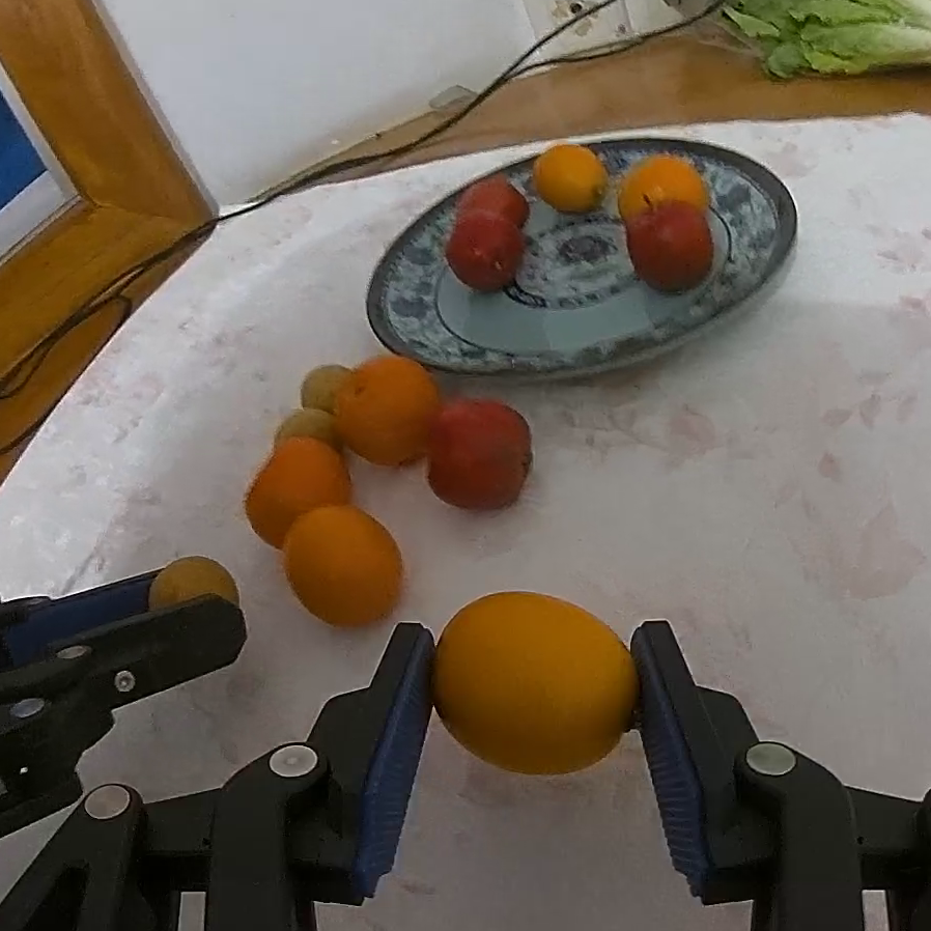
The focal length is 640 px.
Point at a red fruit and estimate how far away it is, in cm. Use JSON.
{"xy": [480, 441], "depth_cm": 17.1}
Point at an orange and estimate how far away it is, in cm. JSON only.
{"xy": [341, 563], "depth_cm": 15.7}
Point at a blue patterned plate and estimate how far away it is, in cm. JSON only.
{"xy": [577, 310], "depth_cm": 23.0}
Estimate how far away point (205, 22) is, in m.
0.38
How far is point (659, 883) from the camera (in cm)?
11.2
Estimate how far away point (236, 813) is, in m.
0.06
